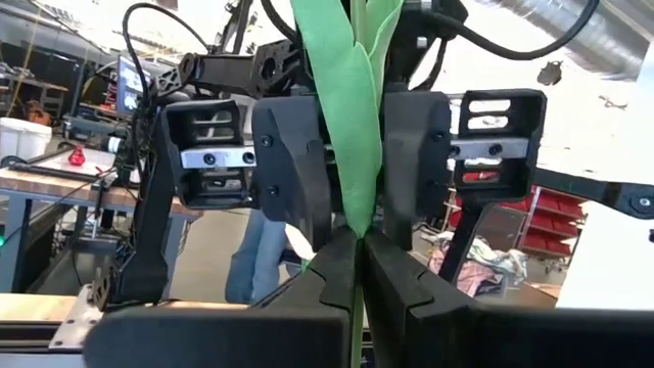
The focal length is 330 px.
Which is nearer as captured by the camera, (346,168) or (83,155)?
(346,168)

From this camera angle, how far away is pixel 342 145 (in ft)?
0.342

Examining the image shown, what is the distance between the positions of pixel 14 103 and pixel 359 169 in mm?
5817

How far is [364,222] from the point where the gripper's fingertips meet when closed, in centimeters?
0.8

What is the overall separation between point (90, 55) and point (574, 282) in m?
6.075

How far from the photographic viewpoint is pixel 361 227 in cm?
10.3

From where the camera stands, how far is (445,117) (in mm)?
134

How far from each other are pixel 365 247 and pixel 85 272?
7.972 ft

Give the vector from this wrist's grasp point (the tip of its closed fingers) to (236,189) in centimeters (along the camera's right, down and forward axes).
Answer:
(-5.9, -1.8, 6.4)

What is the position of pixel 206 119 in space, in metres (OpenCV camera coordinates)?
(-0.061, -0.034, 0.164)

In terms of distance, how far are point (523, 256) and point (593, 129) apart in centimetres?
207.1

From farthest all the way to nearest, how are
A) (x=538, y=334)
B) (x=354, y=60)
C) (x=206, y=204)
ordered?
1. (x=206, y=204)
2. (x=354, y=60)
3. (x=538, y=334)

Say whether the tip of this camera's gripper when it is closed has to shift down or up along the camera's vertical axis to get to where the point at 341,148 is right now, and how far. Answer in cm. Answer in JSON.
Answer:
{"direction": "up", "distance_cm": 3.1}

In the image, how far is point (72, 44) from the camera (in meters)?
4.192

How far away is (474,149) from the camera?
15.3 cm

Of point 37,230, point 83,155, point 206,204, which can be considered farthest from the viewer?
point 83,155

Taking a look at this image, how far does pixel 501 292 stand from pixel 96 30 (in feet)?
18.111

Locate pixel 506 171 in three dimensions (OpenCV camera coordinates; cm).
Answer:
(8.9, -0.8, 16.6)

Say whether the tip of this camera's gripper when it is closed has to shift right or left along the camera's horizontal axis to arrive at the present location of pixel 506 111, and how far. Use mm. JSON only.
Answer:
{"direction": "right", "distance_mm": 76}

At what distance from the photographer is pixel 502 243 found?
10.913 feet

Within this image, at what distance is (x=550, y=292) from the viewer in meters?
3.248

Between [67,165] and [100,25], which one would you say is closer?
[67,165]

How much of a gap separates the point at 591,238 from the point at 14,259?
398.9 centimetres

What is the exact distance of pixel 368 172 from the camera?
0.106m

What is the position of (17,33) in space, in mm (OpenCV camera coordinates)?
(-3824, -1885, 4042)

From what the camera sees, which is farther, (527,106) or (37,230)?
(37,230)

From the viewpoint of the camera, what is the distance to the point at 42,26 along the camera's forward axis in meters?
4.081
